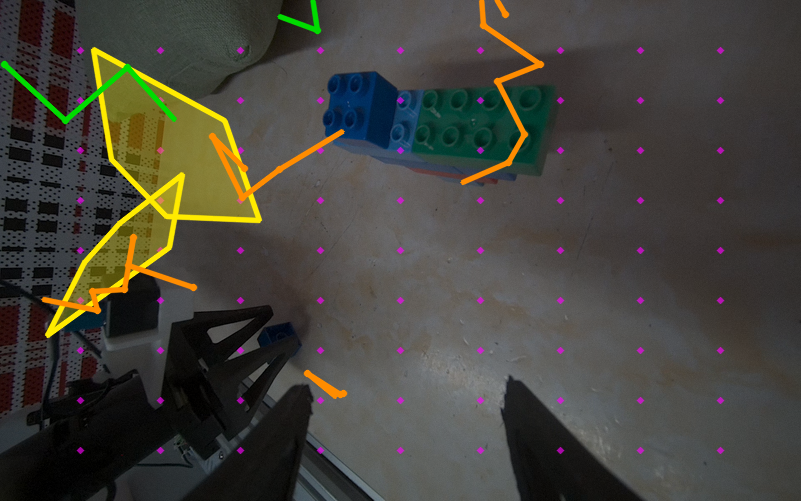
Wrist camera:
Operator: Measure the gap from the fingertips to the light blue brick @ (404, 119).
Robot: ~0.129 m
